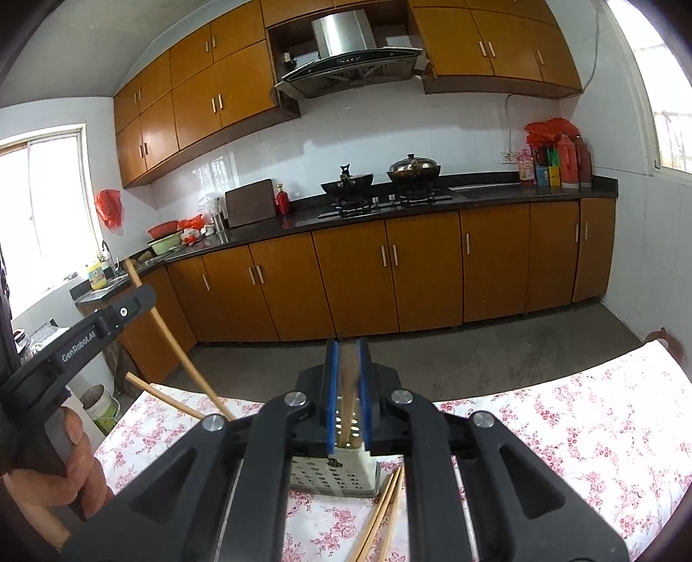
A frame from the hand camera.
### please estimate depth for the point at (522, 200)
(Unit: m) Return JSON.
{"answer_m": 1.083}

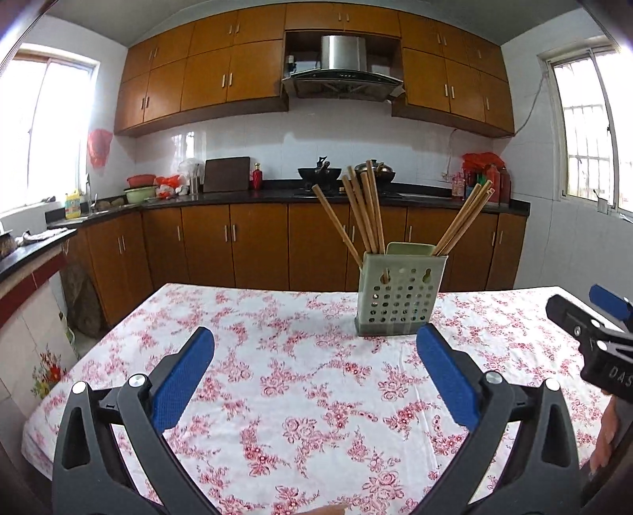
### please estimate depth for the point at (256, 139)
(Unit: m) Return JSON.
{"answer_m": 1.840}

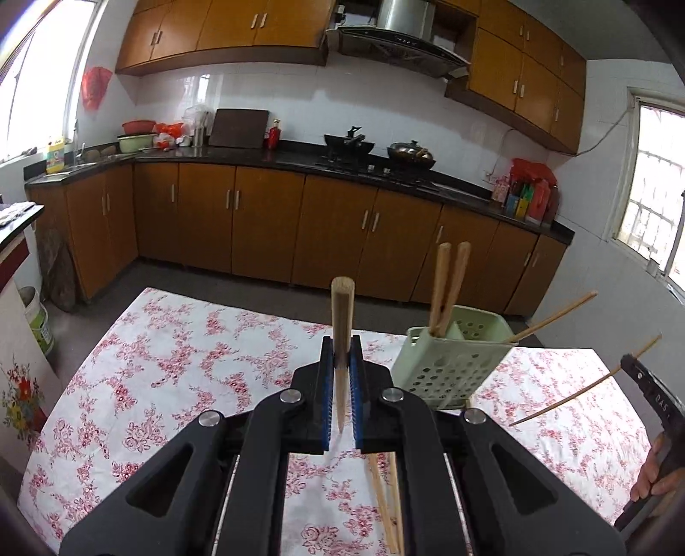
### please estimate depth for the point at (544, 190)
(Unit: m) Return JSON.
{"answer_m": 1.413}

